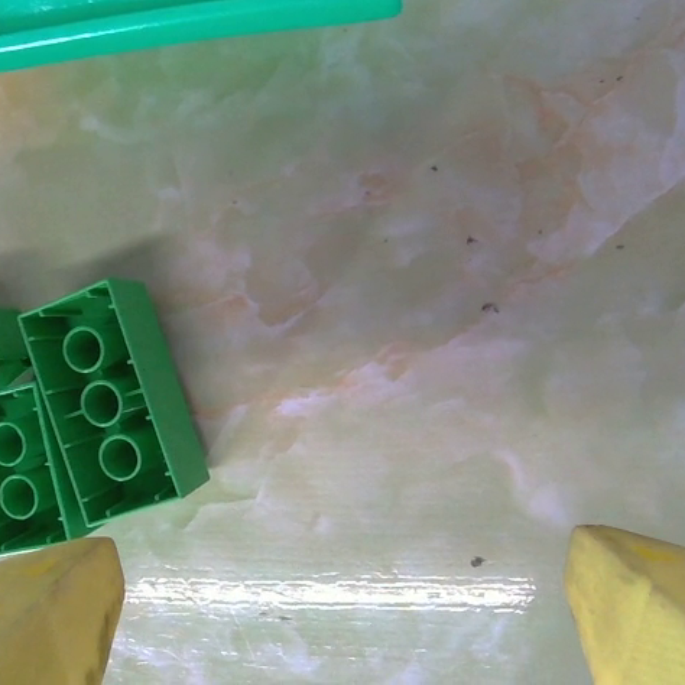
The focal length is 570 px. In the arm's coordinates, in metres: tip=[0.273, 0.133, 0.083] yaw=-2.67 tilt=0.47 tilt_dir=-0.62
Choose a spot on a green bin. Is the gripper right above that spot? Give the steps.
Green bin: pixel (156, 23)
Spot straight below the gripper: (397, 460)
Offset right in the picture ≈ -0.051 m
Offset up in the picture ≈ 0.114 m
Picture right, in the arm's axes = (cos(yaw), sin(yaw)) = (cos(-2.67), sin(-2.67)) = (-0.891, -0.454)
Picture up, in the arm's axes = (-sin(yaw), cos(yaw)) = (0.454, -0.891)
Move = offset right × picture right + offset up × picture up = -0.051 × (-0.891, -0.454) + 0.114 × (0.454, -0.891) = (0.097, -0.078) m
Target = tip + move = (0.273, 0.133) + (0.097, -0.078) = (0.370, 0.055) m
Distance to move = √(0.097² + (-0.078)²) = 0.124 m
Lined up (within 0.02 m)? 0.124 ≥ 0.02, so no
